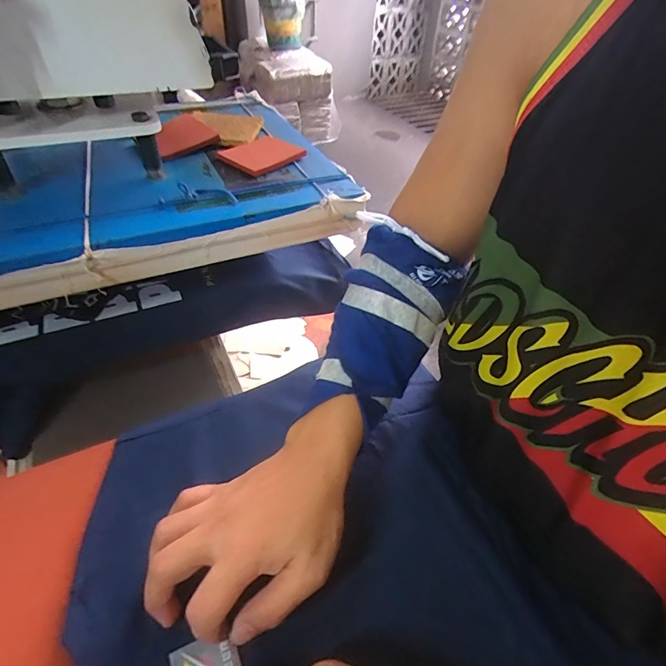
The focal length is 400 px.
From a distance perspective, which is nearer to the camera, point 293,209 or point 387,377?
point 387,377

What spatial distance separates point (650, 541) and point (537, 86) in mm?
239

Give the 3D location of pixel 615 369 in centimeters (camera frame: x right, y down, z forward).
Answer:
(13.9, 1.8, 19.6)

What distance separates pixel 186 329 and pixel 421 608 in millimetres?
396

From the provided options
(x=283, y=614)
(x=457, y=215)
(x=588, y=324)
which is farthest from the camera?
(x=457, y=215)

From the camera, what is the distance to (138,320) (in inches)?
19.62

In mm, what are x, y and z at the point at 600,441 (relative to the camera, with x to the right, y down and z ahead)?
(141, 57, 211)

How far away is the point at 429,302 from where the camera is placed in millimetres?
331

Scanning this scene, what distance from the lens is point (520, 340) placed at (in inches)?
9.35

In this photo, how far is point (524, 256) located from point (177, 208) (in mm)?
357

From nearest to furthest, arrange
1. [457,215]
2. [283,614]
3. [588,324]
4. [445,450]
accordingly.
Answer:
1. [588,324]
2. [283,614]
3. [457,215]
4. [445,450]

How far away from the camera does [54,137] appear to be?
0.41 metres

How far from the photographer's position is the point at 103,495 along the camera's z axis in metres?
0.33

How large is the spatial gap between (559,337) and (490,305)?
0.05 meters

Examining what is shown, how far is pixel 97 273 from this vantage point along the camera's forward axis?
15.75 inches

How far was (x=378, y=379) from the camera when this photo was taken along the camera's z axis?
30.7 cm

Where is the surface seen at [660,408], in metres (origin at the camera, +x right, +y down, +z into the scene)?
(0.148, 0.034, 0.181)

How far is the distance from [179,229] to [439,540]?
0.38m

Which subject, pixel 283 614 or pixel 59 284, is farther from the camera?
pixel 59 284

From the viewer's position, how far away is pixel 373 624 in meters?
0.28

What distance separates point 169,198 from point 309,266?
0.21 m

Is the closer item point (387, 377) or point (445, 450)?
point (387, 377)

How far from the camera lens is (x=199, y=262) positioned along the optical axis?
45.0 centimetres
